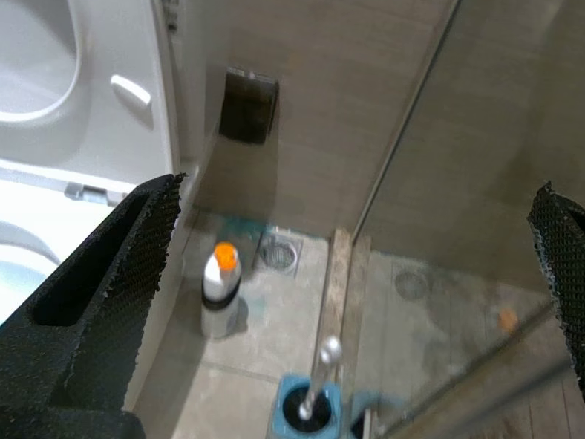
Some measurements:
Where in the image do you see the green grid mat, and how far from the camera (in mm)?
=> green grid mat not visible
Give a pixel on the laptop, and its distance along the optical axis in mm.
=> can't see any laptop
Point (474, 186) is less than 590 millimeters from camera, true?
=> no
